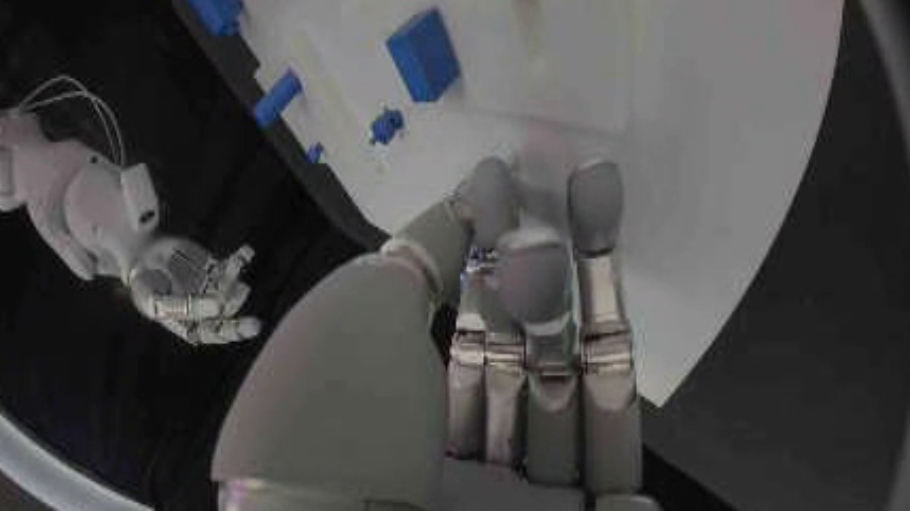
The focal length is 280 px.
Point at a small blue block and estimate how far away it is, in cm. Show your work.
Position in the image: (421, 51)
Opposite edges: (409, 22), (443, 90)
Apparent size = √((443 − 409)² + (90 − 22)²) = 76 px
Actual size ≈ 2.2 cm
Depth = focal length × actual size ÷ apparent size = 280 × 2.2 ÷ 76 = 8.1 cm
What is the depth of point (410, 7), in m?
0.084
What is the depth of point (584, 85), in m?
0.067
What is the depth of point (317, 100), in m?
0.187
